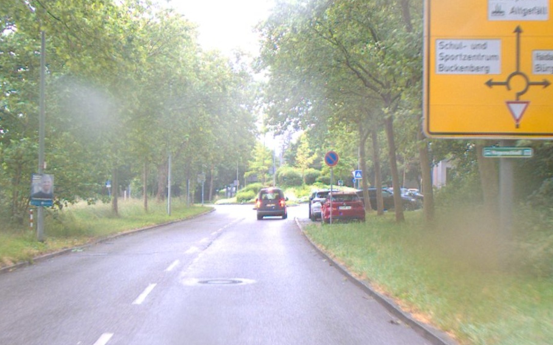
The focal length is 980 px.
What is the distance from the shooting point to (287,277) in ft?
57.8

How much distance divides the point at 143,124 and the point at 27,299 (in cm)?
3533

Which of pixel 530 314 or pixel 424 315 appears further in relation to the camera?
pixel 424 315

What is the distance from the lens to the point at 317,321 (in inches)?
467

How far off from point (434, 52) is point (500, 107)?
1306 millimetres

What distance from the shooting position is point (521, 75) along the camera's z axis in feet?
50.1

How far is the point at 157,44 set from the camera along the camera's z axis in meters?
53.5

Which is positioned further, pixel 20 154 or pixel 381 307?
pixel 20 154

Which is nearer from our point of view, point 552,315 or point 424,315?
point 552,315

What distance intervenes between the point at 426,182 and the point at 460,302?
3951 mm

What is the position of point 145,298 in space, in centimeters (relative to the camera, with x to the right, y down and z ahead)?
(-191, 175, 1425)

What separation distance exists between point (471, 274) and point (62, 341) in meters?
6.81

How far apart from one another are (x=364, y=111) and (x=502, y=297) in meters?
4.90

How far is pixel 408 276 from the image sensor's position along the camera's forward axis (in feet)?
48.6

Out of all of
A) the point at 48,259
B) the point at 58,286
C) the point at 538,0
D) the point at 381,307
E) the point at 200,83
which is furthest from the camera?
the point at 200,83

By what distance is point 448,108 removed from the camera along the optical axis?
1520cm

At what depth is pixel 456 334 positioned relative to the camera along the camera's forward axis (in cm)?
993

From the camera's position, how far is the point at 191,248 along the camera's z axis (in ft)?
88.1

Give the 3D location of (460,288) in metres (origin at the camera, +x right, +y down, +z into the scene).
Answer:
(2.39, 1.44, 12.84)

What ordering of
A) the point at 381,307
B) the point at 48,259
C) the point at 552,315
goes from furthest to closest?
1. the point at 48,259
2. the point at 381,307
3. the point at 552,315

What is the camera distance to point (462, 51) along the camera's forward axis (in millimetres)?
15240

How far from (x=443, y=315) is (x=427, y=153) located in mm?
4879

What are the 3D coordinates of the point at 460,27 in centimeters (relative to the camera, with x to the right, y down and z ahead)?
(284, -215, 1530)
